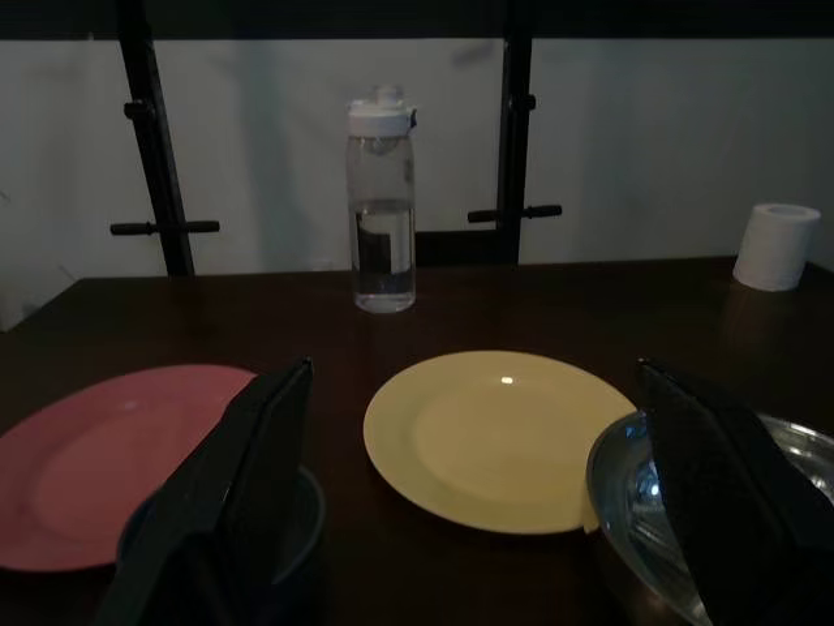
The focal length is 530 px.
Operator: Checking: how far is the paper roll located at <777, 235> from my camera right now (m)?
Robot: 0.626 m.
